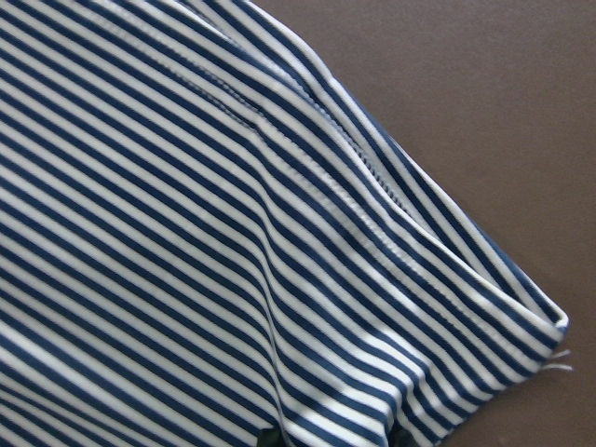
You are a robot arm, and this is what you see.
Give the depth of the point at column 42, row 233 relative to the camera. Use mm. ~151mm
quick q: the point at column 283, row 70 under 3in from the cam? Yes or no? no
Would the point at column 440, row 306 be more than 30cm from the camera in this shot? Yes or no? no
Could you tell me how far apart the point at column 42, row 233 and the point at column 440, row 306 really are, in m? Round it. ~0.14m
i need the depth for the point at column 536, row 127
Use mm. ~161mm
